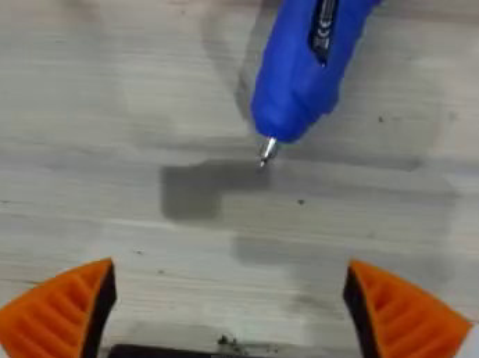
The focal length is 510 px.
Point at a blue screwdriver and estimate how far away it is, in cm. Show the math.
Position in the image: (317, 28)
Endpoints: (262, 59), (338, 91)
Span in the image = √((338 − 262)² + (91 − 59)²) = 82 px
True span ≈ 4.5 cm
Depth = focal length × true span ÷ span in the image = 510 × 4.5 ÷ 82 = 28.0 cm
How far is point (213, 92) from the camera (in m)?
0.321
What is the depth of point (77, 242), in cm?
36.5
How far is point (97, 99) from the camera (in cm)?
32.6
